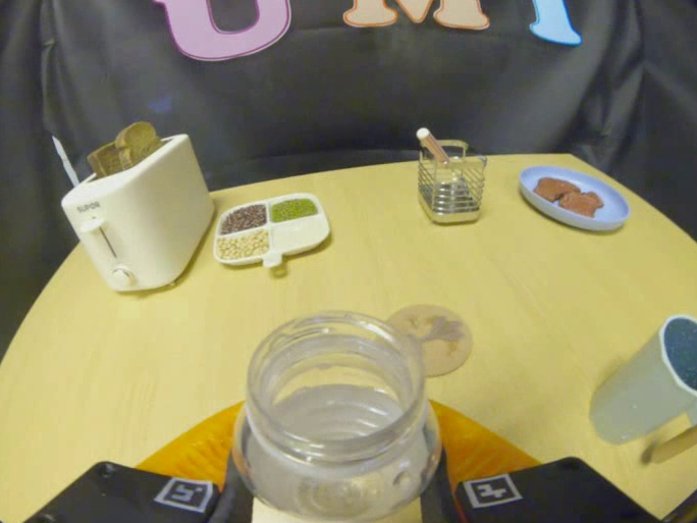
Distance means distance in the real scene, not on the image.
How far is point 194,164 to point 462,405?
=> 438 mm.
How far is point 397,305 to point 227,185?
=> 540 mm.
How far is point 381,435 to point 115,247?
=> 334 mm.
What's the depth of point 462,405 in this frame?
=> 217 mm.
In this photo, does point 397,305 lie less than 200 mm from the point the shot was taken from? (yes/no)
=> No.
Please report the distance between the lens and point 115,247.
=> 288 mm.
